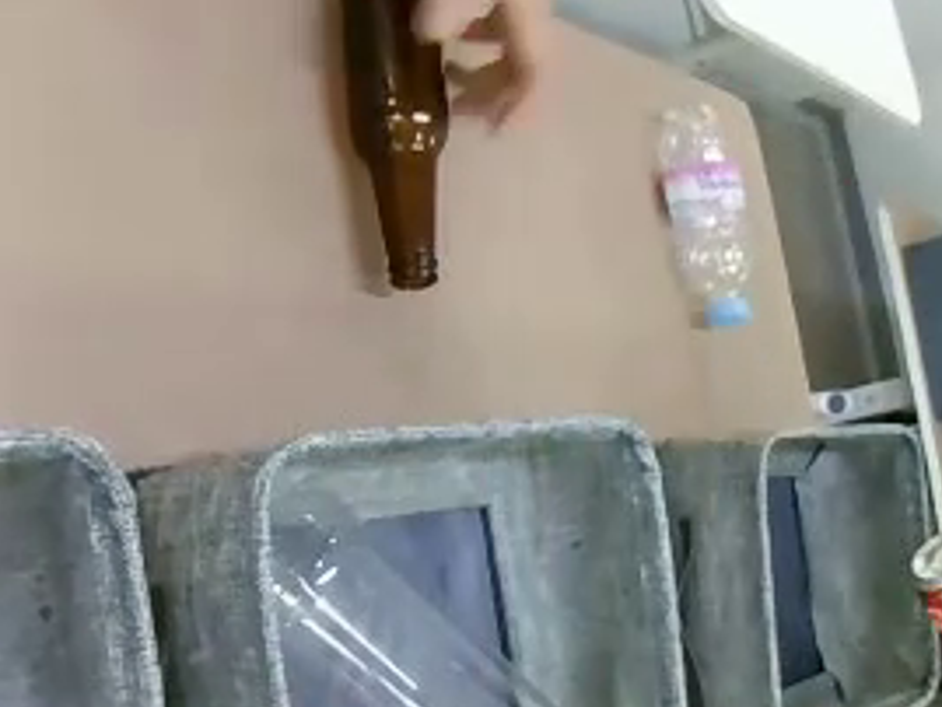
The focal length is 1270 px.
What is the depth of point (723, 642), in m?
0.795
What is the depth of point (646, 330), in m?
0.894
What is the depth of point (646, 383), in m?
0.882
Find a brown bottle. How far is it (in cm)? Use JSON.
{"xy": [393, 75], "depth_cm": 63.8}
